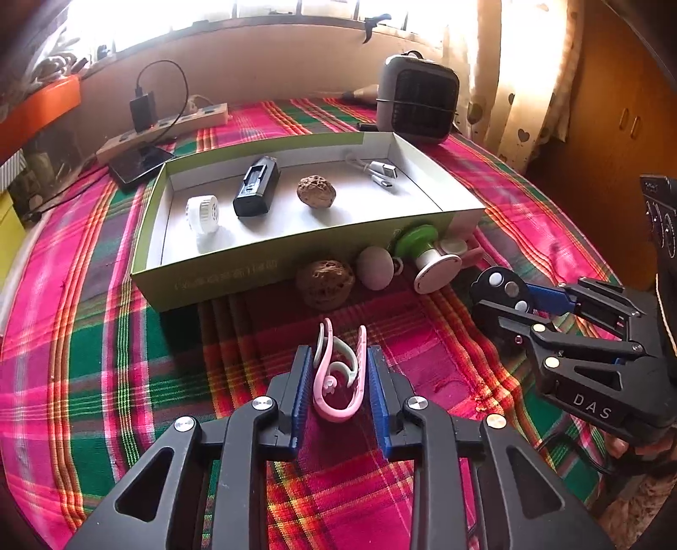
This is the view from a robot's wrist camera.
Going straight from the power strip seen at (205,119) to the green-sided box seen at (220,275) covers 360mm.
Measured across, the walnut comes to 30mm.
Of the white cap and the walnut, the camera is closer to the white cap.
